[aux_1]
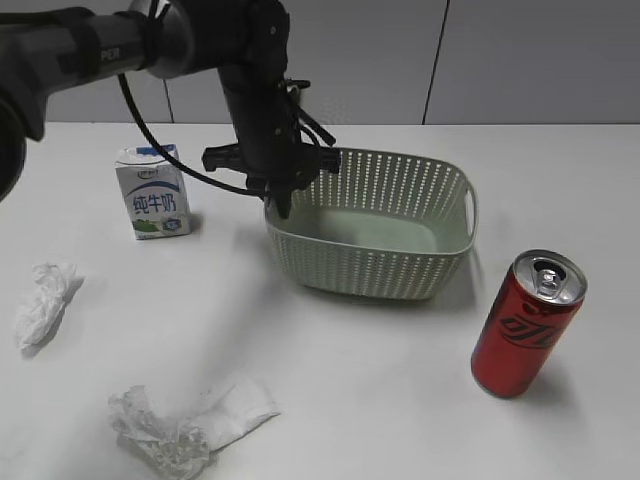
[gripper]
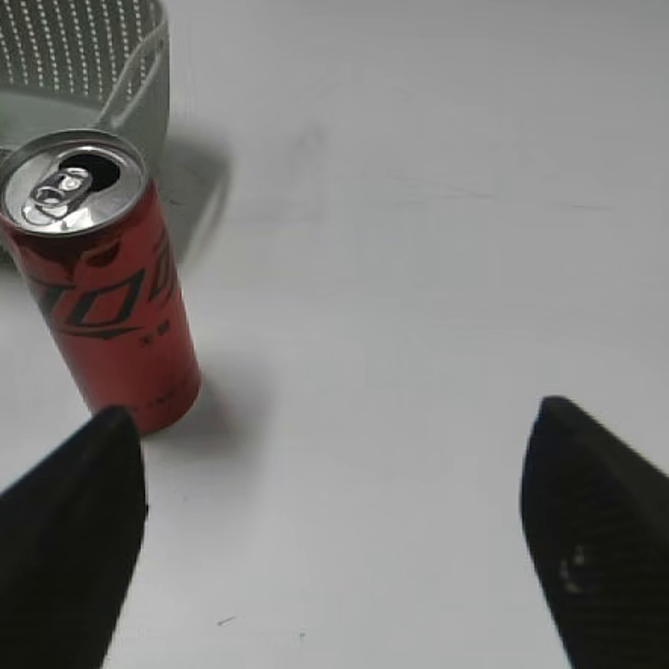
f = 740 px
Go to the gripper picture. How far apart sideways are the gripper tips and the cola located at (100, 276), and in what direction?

left by 8.1 centimetres

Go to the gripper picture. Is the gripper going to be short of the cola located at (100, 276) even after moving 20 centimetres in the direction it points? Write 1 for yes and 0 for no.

0

